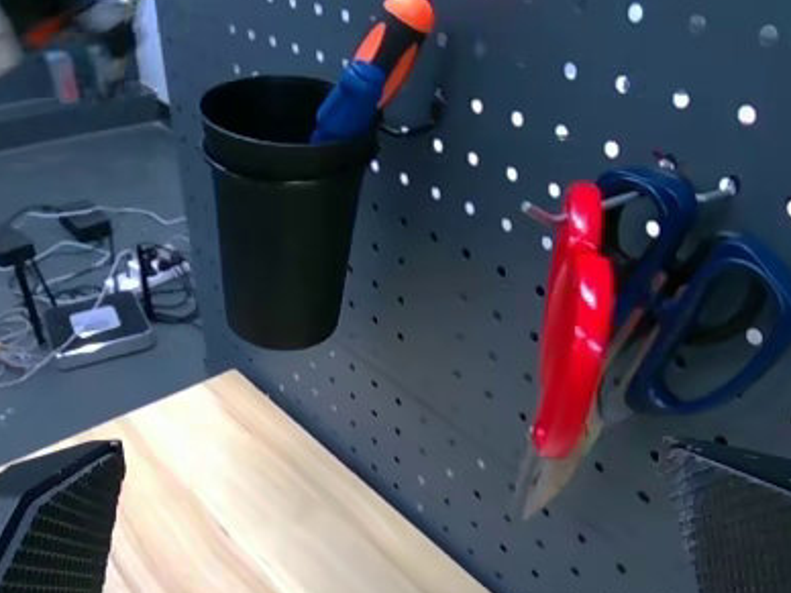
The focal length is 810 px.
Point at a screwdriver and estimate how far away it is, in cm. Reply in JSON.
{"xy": [386, 56], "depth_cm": 33.2}
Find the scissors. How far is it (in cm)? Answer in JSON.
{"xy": [667, 288], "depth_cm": 25.8}
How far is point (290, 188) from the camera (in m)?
0.340
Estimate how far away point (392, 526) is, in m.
0.517
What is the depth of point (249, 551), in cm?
50.5
